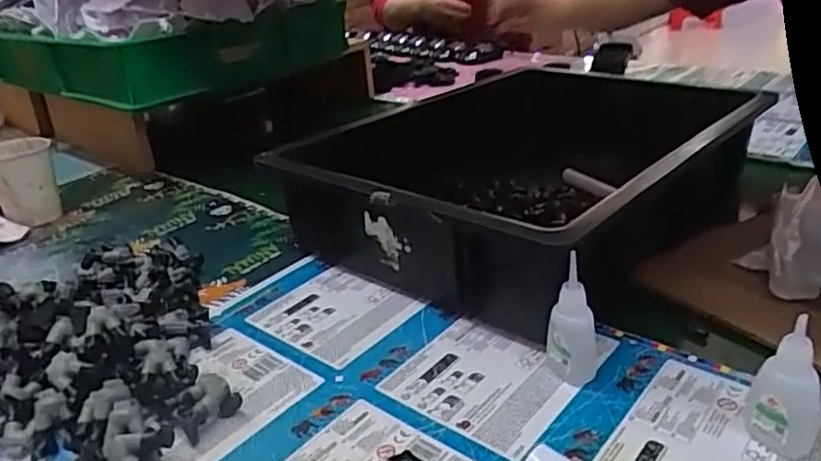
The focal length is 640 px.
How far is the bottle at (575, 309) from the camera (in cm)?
40.3
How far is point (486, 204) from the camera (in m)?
0.556
